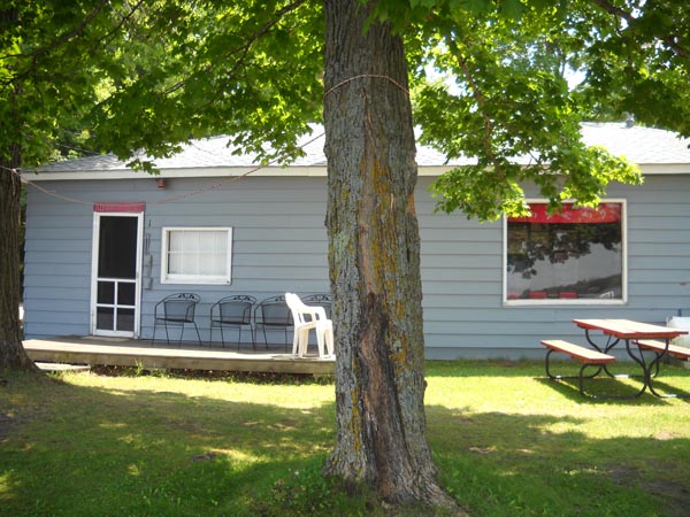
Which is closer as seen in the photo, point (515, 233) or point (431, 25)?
point (431, 25)

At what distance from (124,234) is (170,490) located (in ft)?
29.5

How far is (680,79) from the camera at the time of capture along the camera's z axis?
23.3 ft

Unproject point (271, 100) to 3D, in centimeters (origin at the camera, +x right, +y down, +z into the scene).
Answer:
(-80, -174, 788)

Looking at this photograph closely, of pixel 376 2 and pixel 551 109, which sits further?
pixel 551 109

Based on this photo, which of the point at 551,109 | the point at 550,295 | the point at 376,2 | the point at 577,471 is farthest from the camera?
the point at 550,295

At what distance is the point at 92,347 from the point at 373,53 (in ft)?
27.5

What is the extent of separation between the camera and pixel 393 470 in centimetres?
443

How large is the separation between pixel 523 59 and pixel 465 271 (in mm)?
3975

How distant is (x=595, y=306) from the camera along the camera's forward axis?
1212 cm

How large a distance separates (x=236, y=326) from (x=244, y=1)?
651 centimetres

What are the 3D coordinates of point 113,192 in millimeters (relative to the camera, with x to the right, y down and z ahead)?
(-4286, -1223, 13227)

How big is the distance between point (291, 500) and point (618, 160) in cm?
602

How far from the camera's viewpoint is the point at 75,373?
1016 centimetres

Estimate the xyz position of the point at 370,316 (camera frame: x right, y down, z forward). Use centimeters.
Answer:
(16, 36, 445)

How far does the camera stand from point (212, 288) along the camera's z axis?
41.7 feet

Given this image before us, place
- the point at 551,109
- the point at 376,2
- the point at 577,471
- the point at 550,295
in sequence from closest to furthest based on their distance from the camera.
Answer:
the point at 376,2 → the point at 577,471 → the point at 551,109 → the point at 550,295

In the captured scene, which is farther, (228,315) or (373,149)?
(228,315)

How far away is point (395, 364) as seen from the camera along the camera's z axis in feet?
14.6

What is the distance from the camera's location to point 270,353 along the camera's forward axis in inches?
449

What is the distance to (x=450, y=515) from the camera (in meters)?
4.29

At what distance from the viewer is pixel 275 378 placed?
10734 millimetres

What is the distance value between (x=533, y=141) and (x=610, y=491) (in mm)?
3834
